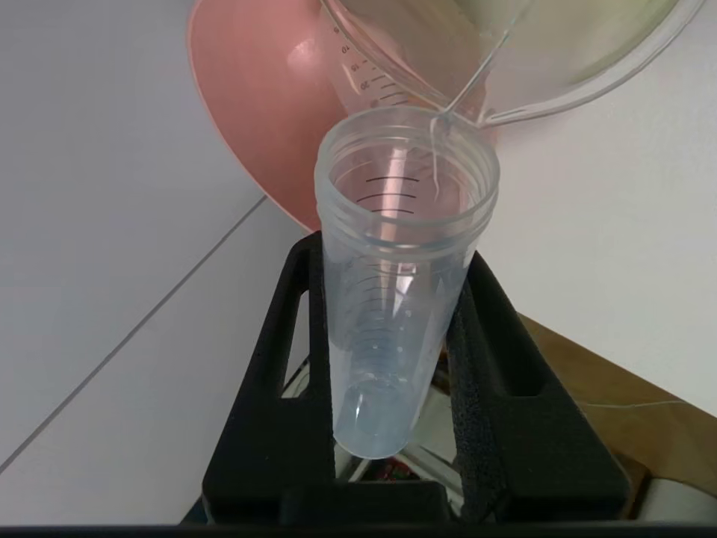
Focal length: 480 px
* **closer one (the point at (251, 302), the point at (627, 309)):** the point at (627, 309)
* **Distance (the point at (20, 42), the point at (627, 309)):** 14 inches
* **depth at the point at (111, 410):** 15 inches
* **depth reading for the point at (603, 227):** 10 inches
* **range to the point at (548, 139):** 9 inches
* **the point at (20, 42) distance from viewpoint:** 8 inches
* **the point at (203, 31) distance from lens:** 8 inches
